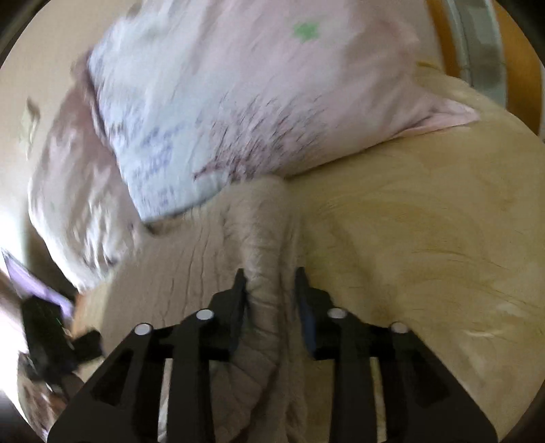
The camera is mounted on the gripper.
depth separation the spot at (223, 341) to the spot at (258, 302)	3.8 cm.
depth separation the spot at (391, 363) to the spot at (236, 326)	2.3 cm.
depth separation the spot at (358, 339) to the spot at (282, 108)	9.1 cm.
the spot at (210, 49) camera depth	13.2 cm.
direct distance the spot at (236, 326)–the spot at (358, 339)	4.8 cm.
